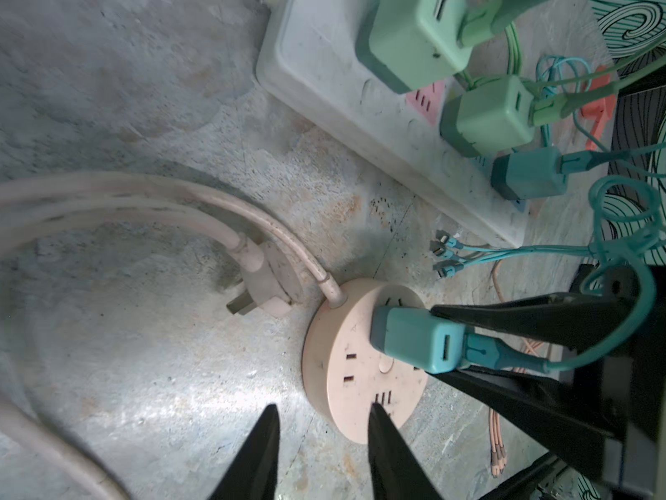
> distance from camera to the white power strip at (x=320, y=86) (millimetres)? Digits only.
145
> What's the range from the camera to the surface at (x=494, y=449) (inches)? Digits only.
14.1
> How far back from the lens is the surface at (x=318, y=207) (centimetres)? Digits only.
18.4
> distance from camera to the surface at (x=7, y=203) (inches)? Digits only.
4.0
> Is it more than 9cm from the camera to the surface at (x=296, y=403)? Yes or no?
yes
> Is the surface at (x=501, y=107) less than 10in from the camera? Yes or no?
yes
